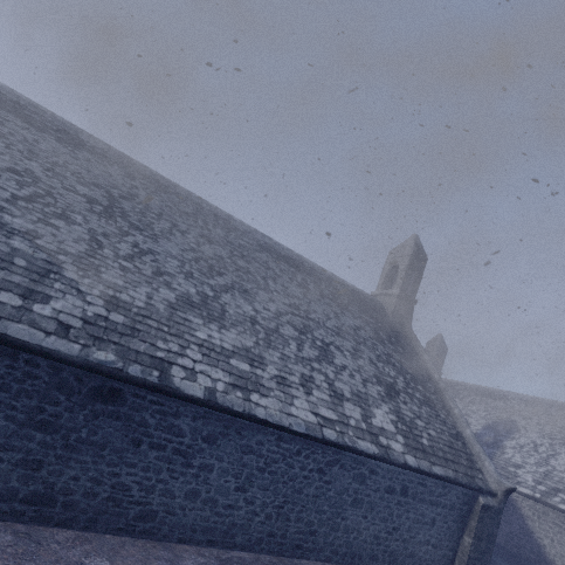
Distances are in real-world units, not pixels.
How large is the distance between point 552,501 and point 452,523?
10636 mm

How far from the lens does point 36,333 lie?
6.27m

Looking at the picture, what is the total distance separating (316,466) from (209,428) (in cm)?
298

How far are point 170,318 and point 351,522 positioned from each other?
6.93m

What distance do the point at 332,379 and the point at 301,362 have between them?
45.9 inches

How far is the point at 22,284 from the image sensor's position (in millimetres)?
6852

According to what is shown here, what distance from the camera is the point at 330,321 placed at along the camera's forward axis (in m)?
13.5

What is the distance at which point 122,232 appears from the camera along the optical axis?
9.91 m

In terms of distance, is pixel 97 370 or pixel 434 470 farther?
pixel 434 470

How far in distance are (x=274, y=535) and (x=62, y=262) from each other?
762 cm

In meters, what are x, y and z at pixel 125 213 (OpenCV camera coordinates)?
(-4.42, -1.89, 10.75)

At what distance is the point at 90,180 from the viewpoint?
11.0 meters

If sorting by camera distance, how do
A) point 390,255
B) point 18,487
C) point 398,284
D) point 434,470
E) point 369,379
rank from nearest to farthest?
1. point 18,487
2. point 434,470
3. point 369,379
4. point 398,284
5. point 390,255

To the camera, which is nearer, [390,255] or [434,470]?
[434,470]

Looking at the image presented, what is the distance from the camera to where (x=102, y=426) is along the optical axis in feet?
21.7

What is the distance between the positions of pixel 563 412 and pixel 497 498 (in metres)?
16.7

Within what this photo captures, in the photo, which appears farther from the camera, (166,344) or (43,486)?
(166,344)

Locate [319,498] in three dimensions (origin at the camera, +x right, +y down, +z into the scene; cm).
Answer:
(92, 534, 873)

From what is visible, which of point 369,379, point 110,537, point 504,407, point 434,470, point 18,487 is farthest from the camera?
point 504,407

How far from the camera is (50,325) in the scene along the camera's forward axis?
656 cm

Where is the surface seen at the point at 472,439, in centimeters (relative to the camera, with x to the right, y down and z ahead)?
(682, 569, 1305)

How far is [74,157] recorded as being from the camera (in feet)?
37.7

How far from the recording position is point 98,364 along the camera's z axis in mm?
6523
